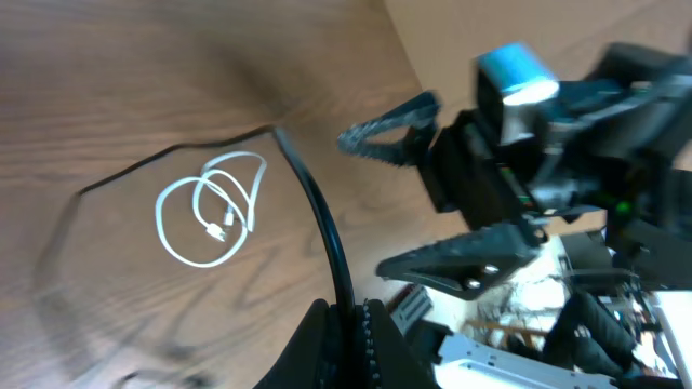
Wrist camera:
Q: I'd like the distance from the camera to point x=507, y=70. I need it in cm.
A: 17.9 cm
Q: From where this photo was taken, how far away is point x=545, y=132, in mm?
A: 191 mm
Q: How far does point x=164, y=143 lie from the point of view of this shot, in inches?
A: 18.5 in
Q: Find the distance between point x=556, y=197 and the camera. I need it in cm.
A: 24.8 cm
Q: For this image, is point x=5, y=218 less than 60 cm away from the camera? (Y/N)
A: Y
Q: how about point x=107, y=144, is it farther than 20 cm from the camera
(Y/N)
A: Y
